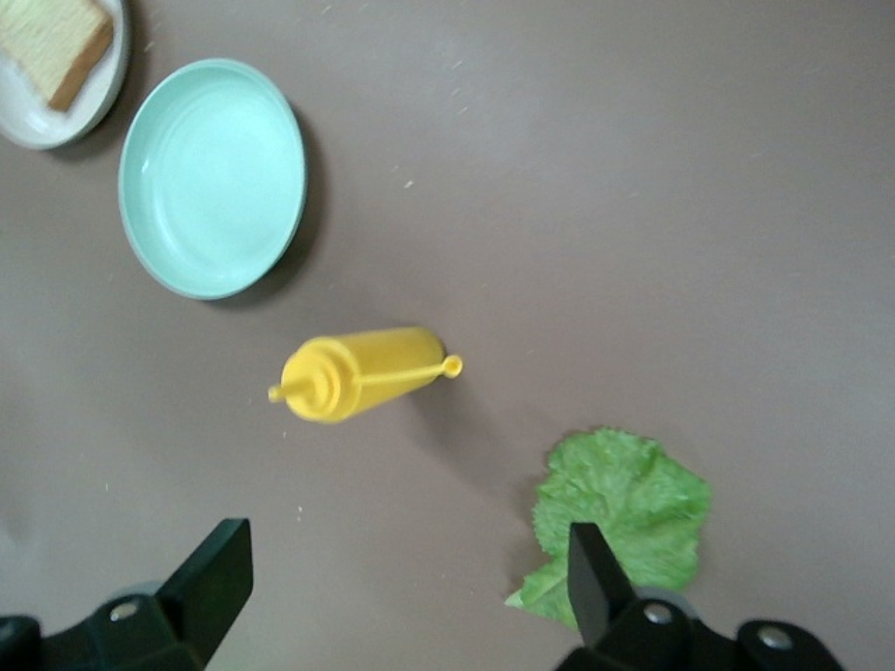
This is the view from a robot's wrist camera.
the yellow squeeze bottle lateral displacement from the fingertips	Left 0.048 m
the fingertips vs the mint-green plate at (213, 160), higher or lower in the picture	Lower
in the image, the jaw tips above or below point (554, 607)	Above
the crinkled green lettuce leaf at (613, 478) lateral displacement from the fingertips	Right 0.126 m
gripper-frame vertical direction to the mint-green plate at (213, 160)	Up
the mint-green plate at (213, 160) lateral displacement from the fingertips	Left 0.199 m
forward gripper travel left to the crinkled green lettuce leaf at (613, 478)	0.207 m
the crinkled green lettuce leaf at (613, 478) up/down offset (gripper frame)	Down 0.064 m
